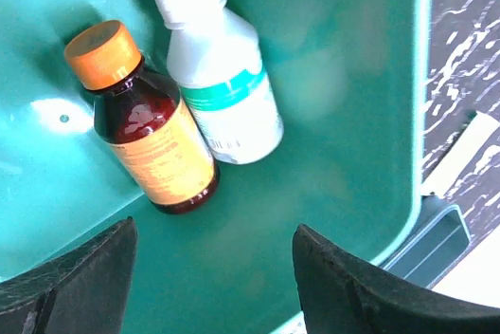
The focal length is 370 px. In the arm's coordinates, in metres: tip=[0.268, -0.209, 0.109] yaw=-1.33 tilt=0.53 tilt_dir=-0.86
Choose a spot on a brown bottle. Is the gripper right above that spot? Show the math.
Brown bottle: pixel (152, 139)
Spot straight below the gripper: (169, 172)
Gap right in the picture ≈ -0.006 m
Gap up in the picture ≈ 0.020 m
Picture right, in the arm's axes = (cos(yaw), sin(yaw)) = (cos(-1.33), sin(-1.33)) = (0.238, -0.971)
Picture up, in the arm's axes = (-sin(yaw), cos(yaw)) = (0.971, 0.238)
Move = gap right × picture right + gap up × picture up = -0.006 × (0.238, -0.971) + 0.020 × (0.971, 0.238) = (0.018, 0.011) m
Goal = tip + move = (0.268, -0.209) + (0.018, 0.011) = (0.286, -0.198) m
Distance to move = √(0.018² + 0.011²) = 0.021 m
Lined up (within 0.02 m)? 0.021 ≥ 0.02, so no
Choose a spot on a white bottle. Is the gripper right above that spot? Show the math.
White bottle: pixel (219, 77)
Spot straight below the gripper: (169, 172)
Gap right in the picture ≈ 0.028 m
Gap up in the picture ≈ 0.043 m
Picture right, in the arm's axes = (cos(yaw), sin(yaw)) = (cos(-1.33), sin(-1.33)) = (0.238, -0.971)
Picture up, in the arm's axes = (-sin(yaw), cos(yaw)) = (0.971, 0.238)
Move = gap right × picture right + gap up × picture up = 0.028 × (0.238, -0.971) + 0.043 × (0.971, 0.238) = (0.048, -0.017) m
Goal = tip + move = (0.268, -0.209) + (0.048, -0.017) = (0.316, -0.226) m
Distance to move = √(0.048² + (-0.017)²) = 0.051 m
Lined up (within 0.02 m)? 0.051 ≥ 0.02, so no
